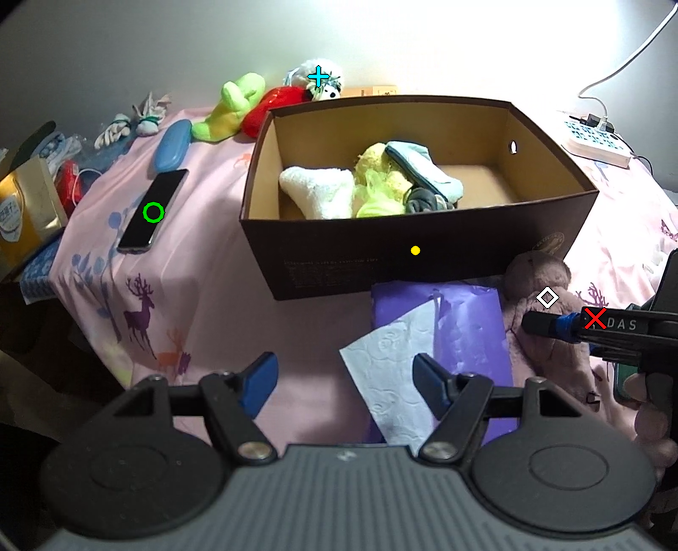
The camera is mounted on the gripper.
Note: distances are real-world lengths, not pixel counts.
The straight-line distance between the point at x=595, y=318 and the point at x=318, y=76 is 23.1 inches.
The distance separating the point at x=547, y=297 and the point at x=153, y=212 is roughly 20.7 inches.
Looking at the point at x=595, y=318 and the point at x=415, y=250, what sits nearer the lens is the point at x=595, y=318.
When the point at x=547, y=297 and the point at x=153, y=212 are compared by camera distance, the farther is the point at x=153, y=212.
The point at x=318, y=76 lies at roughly 20.1 inches from the camera.
